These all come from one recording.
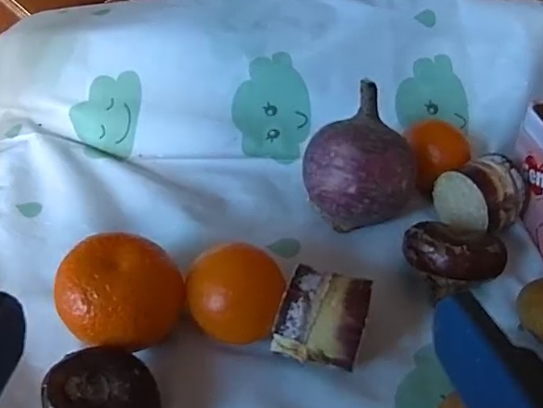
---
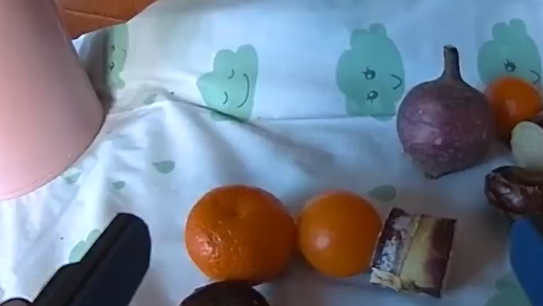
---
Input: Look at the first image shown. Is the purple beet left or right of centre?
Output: right
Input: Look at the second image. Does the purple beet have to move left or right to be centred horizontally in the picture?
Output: left
